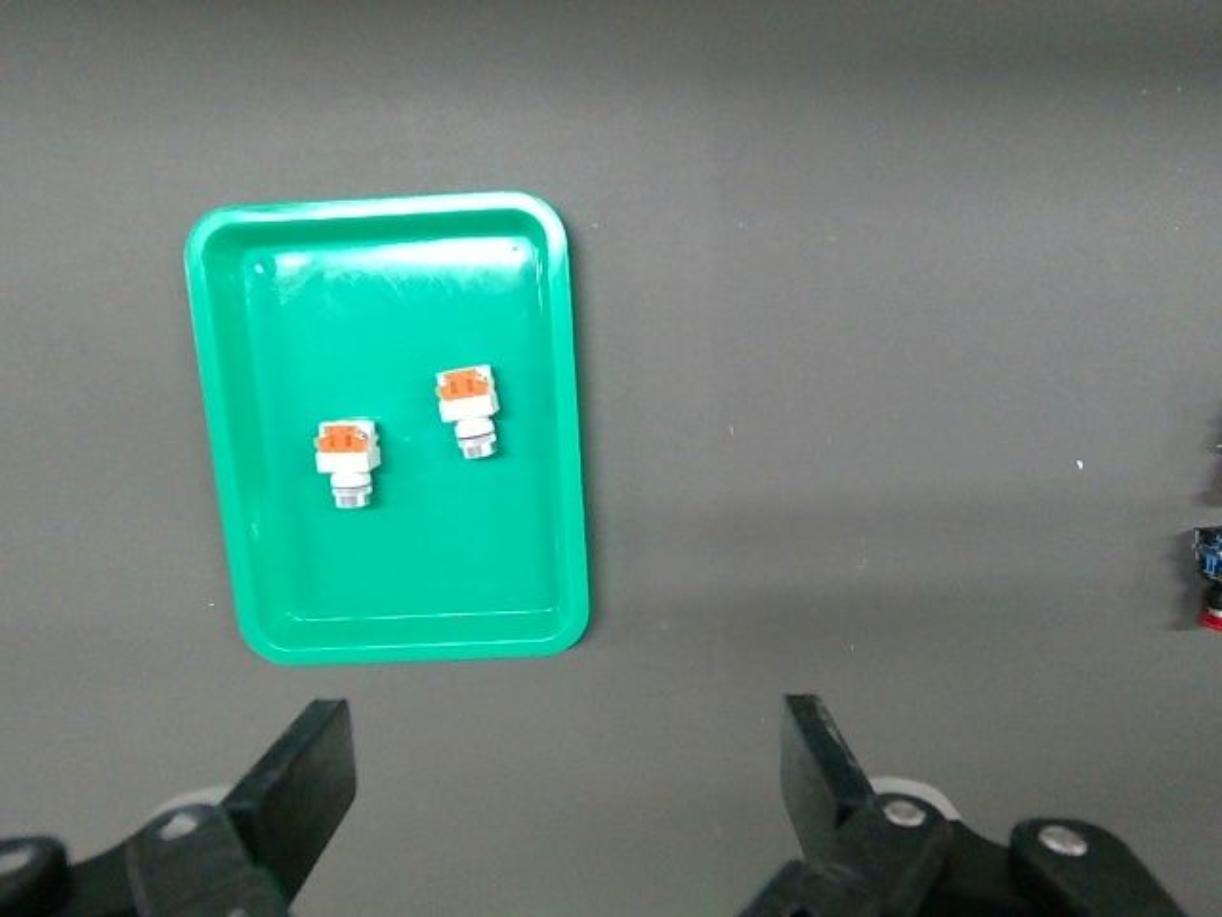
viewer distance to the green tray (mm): 538
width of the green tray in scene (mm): 265
